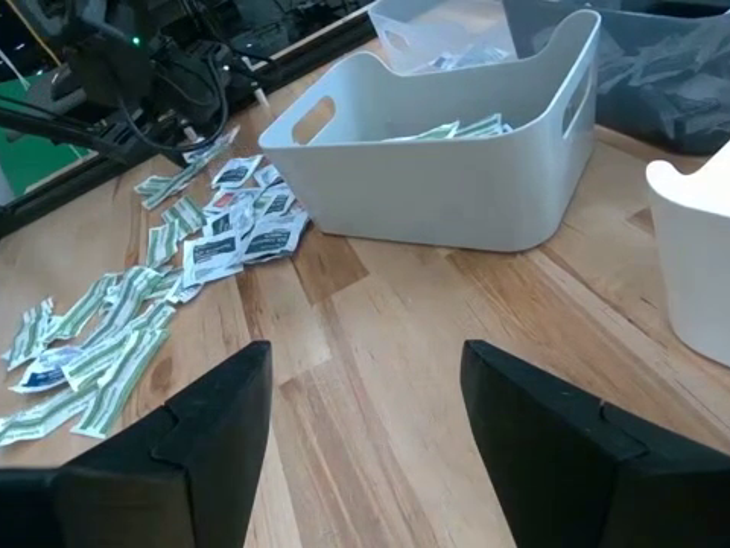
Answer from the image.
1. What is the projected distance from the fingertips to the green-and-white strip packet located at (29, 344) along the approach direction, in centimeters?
27.9 cm
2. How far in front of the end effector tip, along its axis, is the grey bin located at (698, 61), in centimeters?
19.1 cm
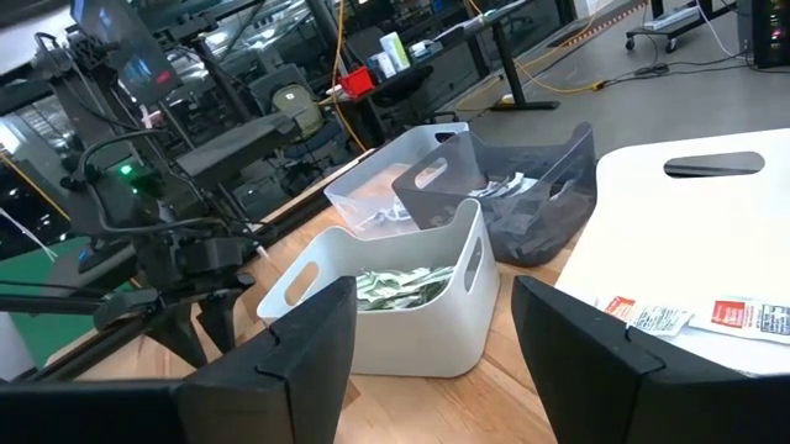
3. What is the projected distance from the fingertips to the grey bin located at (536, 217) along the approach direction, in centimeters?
24.1 cm
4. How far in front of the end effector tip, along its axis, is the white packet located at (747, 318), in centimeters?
10.7 cm
